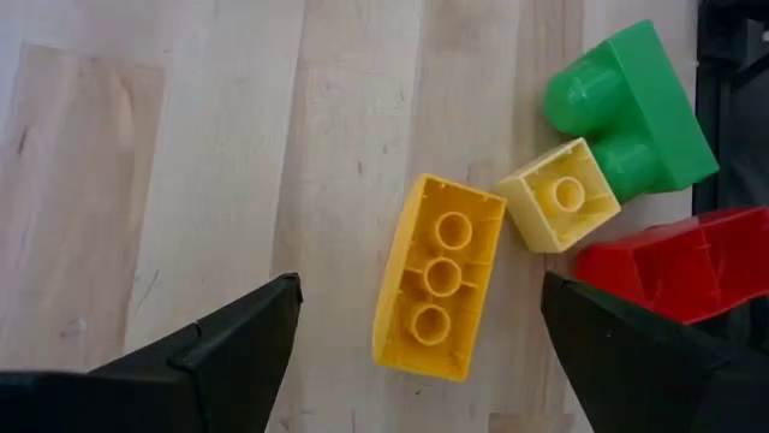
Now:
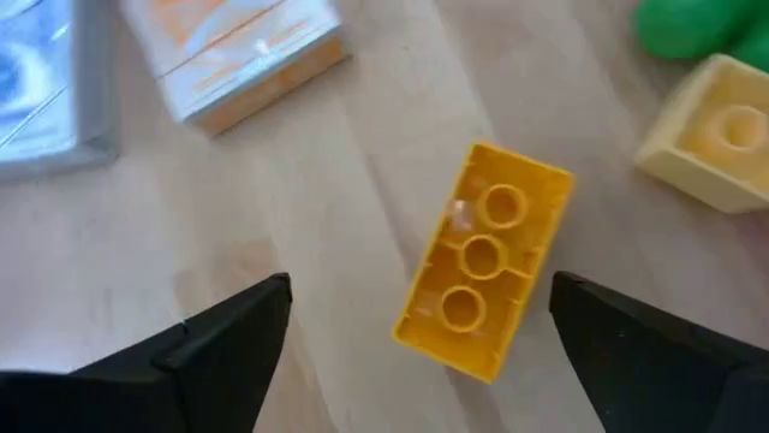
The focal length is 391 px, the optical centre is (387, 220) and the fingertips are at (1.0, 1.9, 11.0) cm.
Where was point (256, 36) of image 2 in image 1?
out of view
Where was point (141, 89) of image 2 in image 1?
out of view
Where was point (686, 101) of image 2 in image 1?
[547, 159]
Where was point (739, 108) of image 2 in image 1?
[573, 180]
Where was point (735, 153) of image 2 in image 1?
[559, 210]
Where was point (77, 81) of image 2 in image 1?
out of view
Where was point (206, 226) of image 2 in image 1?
[101, 21]
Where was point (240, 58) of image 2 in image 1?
out of view
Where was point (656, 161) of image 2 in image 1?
[510, 192]
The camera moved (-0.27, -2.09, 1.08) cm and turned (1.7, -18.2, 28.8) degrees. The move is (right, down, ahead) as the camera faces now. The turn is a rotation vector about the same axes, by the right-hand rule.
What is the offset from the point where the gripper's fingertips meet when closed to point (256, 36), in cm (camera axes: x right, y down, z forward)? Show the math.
Match in image 1: out of view, so can't triangulate
Depth ≈ 12.7 cm
Right of the camera = (x - centre x) × depth / focal length = (256 - 387) × 12.7 / 391 = -4.3 cm
Down from the camera = (y - centre y) × depth / focal length = (36 - 220) × 12.7 / 391 = -6.0 cm
Offset = (right, down, depth) - fingertips = (-4.3, -6.0, 12.7) - (1.0, 1.9, 11.0) = (-5.3, -7.9, 1.7) cm
Between the fingers? no
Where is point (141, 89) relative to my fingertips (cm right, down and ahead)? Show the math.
Match in image 1: out of view, so can't triangulate
Depth ≈ 15.5 cm
Right of the camera ≈ -9.9 cm
Down from the camera ≈ -5.3 cm
Offset = (right, down, depth) - fingertips = (-9.9, -5.3, 15.5) - (1.0, 1.9, 11.0) = (-10.9, -7.2, 4.5) cm
Between the fingers? no
